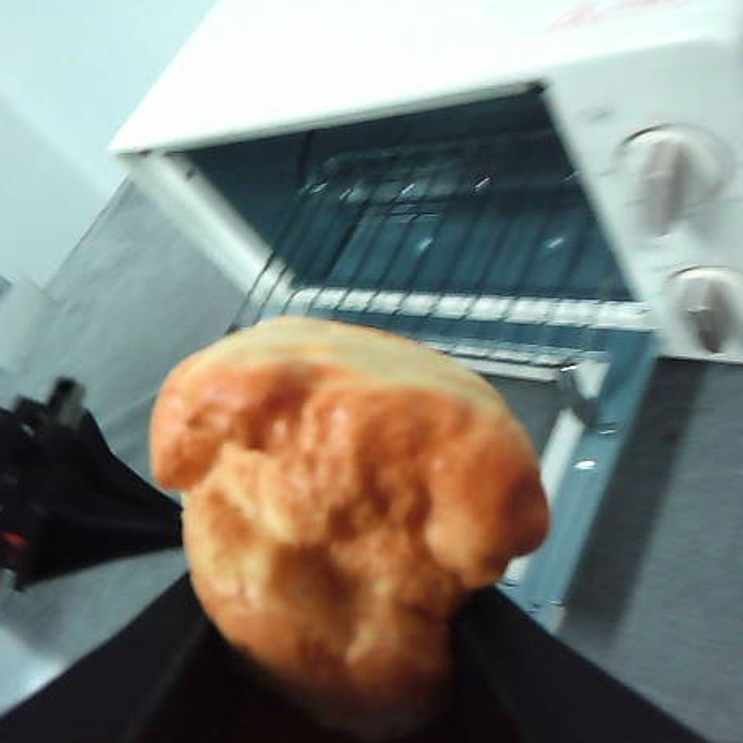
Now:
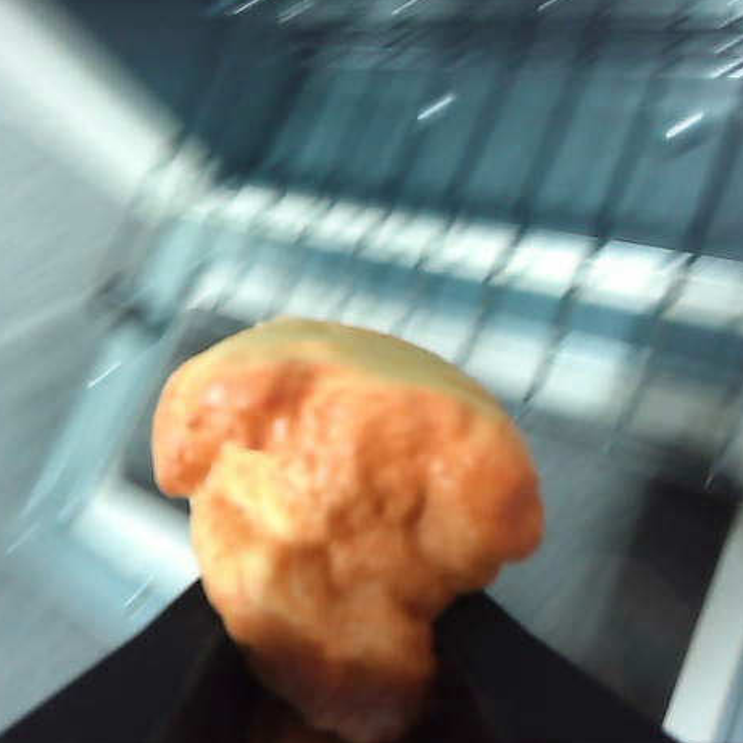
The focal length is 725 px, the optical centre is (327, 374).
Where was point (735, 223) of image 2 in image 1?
[581, 283]
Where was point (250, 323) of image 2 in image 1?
hidden
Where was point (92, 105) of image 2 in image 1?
[240, 239]
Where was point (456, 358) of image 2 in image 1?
[440, 369]
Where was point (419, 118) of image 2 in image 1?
[421, 250]
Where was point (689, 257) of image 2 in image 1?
[558, 300]
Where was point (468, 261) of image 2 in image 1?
[446, 316]
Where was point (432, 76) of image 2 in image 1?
[431, 227]
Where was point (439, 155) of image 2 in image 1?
[433, 265]
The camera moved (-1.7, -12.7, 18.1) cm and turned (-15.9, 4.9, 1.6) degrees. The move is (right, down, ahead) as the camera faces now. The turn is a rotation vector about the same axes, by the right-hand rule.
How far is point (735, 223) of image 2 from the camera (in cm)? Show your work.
In image 1: (581, 283)
Lens distortion: small
Corrected for the turn = (581, 283) rotated by (15.9, -4.9, -1.6) degrees = (524, 64)
Disparity in x = 524 - 735 = -211 px
Pixels from centre = 524 - 327 = 197 px
Depth = (focal length · move right - pixels from centre · move ahead) / disparity = (725 · (-1.7) - 197 · 18.1) / (-211) = (-1232.5 - 3565.7) / (-211) = -4798.2 / (-211) = 22.7 cm
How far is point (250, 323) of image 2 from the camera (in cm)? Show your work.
In image 1: hidden, so can't triangulate
Estimated depth ≈ 33.9 cm
